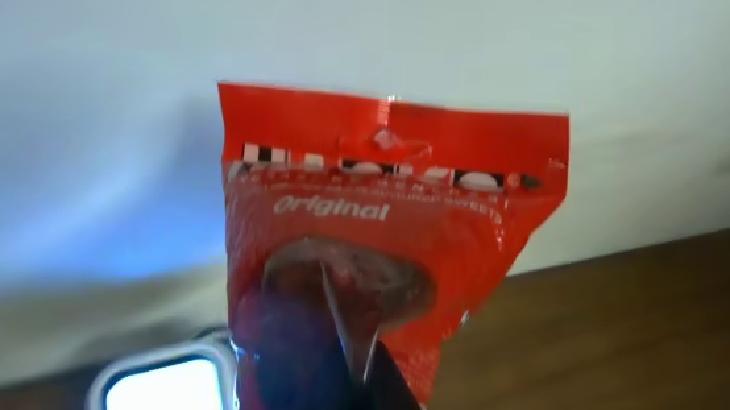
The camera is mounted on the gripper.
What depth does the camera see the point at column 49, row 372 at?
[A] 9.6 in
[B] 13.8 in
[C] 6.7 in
B
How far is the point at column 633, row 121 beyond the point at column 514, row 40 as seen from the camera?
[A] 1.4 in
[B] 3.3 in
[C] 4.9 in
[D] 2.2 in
B
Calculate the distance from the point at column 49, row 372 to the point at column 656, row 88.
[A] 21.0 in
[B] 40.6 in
A
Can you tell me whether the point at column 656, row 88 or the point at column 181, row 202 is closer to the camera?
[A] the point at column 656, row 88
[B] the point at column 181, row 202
B
